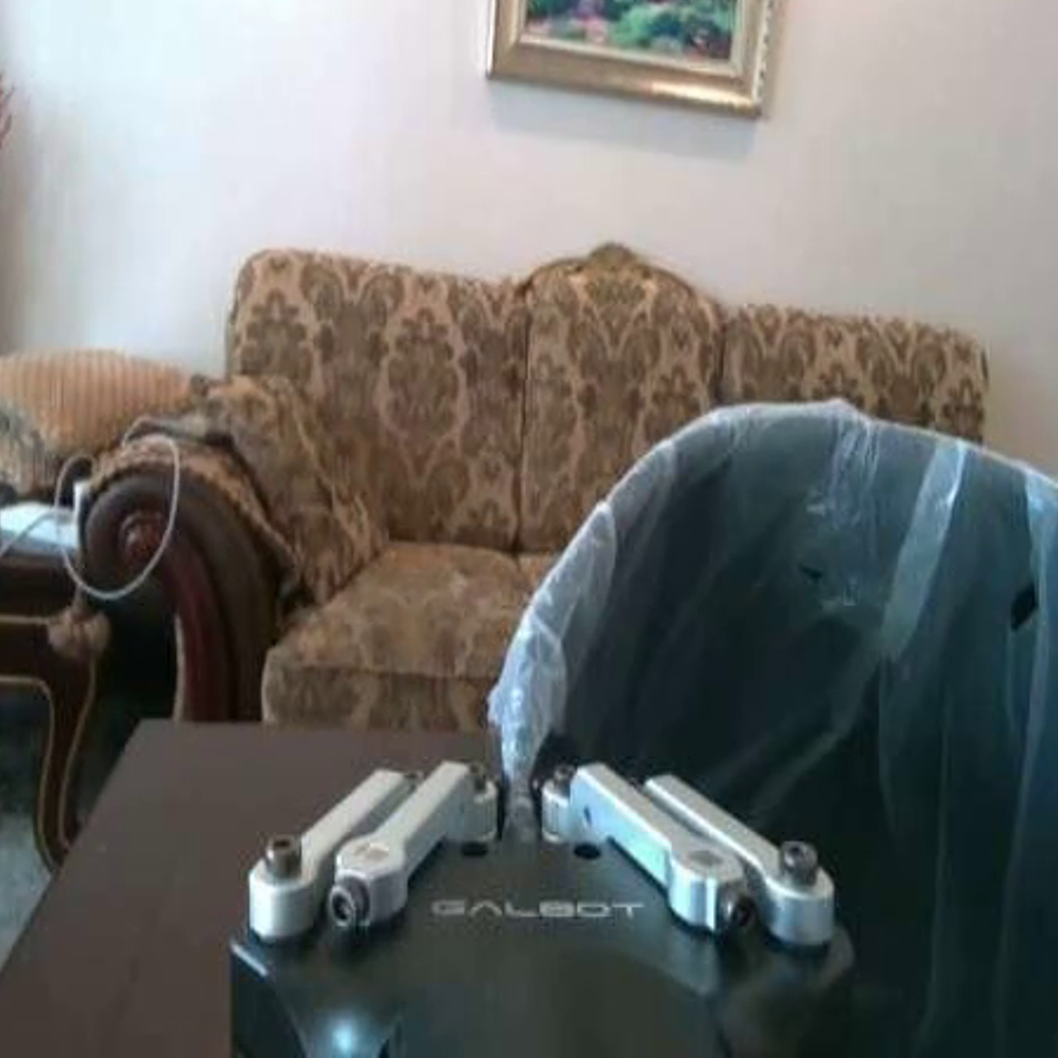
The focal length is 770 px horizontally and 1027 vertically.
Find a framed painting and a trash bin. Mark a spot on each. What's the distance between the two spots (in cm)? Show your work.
Framed painting: at (635, 10), depth ≈ 216.6 cm
Trash bin: at (896, 646), depth ≈ 25.3 cm
Offset in the image plane ≈ 110.5 cm
Depth offset = 216.6 - 25.3 = 191.3 cm
Straight-line distance = √(offset in the image plane² + depth offset²) = √(110.5² + 191.3²) = 220.9 cm
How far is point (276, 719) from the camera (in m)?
1.352
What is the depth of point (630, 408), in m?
2.005
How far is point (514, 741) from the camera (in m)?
0.180
